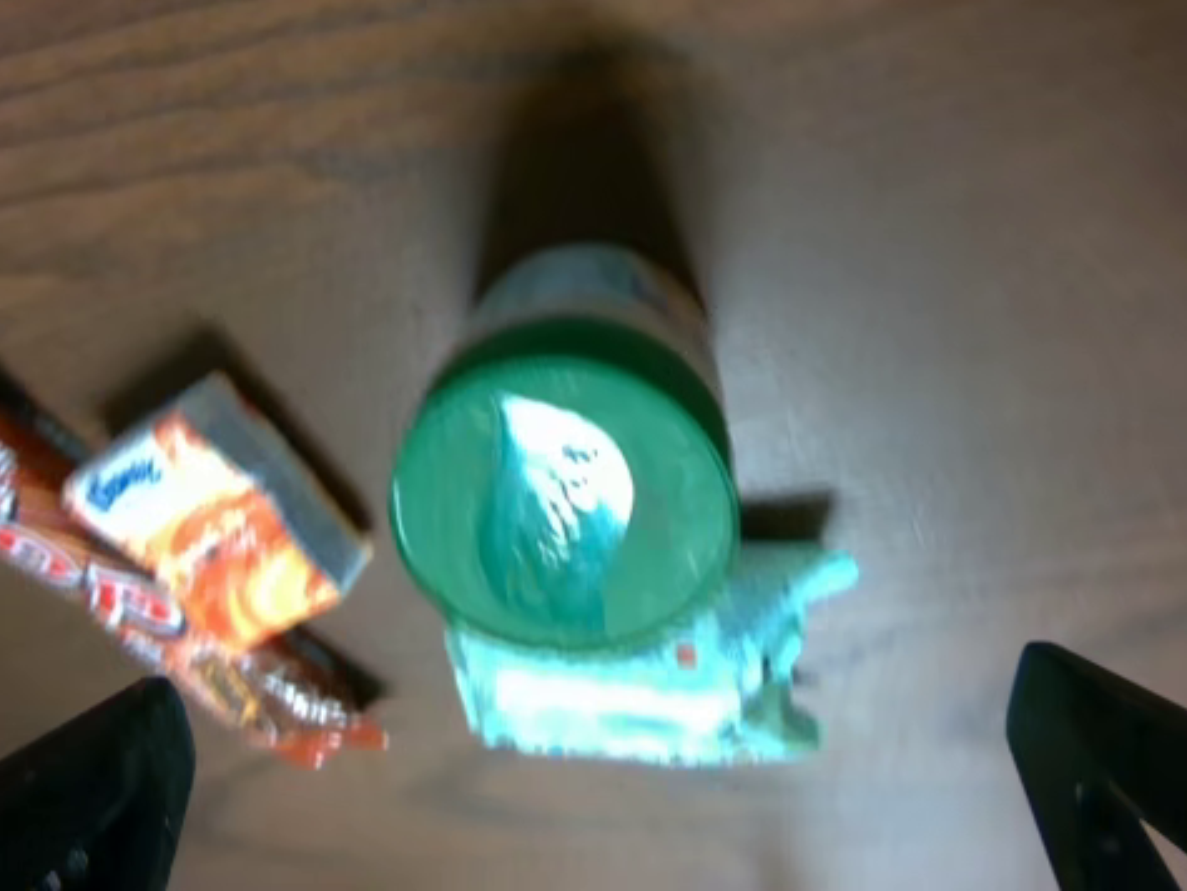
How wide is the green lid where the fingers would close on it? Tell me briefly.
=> Roughly 6.3 centimetres.
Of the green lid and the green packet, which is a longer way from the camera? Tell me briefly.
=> the green packet
